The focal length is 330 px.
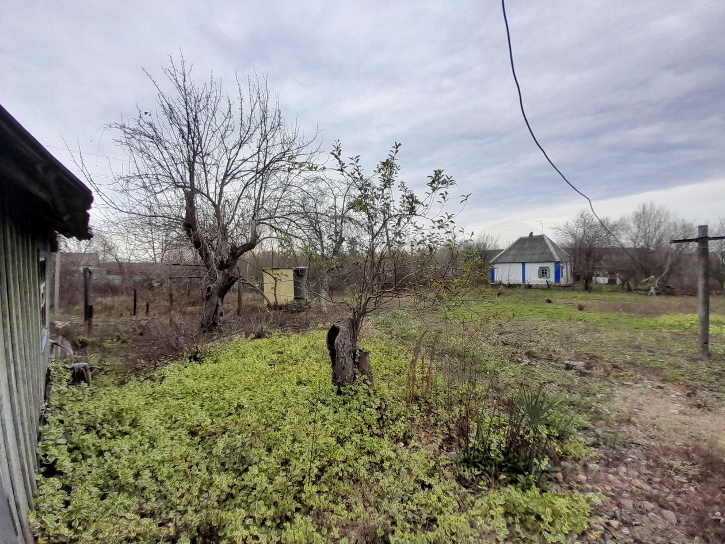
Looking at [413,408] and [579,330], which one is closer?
[413,408]

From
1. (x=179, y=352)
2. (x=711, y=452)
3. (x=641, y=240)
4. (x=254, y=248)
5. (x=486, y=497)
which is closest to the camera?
(x=486, y=497)

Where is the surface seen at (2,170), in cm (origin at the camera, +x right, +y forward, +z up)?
(-162, 150, 46)

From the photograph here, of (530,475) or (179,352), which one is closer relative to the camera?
(530,475)

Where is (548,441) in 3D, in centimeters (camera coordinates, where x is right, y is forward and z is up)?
(180, 324, -165)

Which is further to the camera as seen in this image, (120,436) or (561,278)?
(561,278)

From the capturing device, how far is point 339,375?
4.44 metres

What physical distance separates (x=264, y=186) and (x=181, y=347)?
3917 mm

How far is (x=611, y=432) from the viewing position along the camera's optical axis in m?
3.61

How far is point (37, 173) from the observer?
1669 millimetres

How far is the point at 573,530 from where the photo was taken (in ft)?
7.11

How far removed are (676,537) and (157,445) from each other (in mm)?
3931

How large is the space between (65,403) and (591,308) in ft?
54.9

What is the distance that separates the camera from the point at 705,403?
4387 millimetres

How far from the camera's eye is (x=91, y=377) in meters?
5.04

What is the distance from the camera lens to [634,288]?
23109 mm

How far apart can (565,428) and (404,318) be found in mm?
6937

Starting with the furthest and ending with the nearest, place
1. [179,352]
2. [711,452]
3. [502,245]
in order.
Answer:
[502,245]
[179,352]
[711,452]

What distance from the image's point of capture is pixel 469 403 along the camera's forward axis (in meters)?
3.61

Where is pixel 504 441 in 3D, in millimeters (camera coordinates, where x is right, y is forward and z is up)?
(1313, 3090, -1572)

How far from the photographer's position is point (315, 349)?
258 inches

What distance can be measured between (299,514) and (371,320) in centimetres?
853

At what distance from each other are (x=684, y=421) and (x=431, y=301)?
318 centimetres
